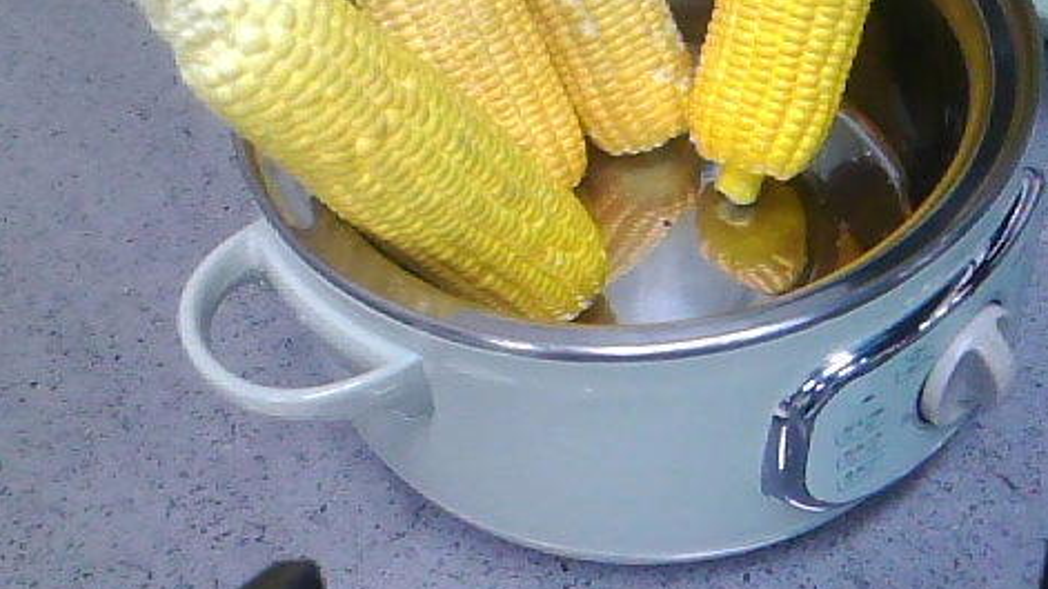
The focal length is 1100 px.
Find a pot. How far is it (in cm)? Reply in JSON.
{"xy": [710, 416], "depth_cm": 28.3}
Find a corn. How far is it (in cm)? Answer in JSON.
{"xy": [303, 76], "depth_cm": 25.6}
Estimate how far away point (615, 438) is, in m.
0.29
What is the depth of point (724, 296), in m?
0.41
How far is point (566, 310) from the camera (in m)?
0.35
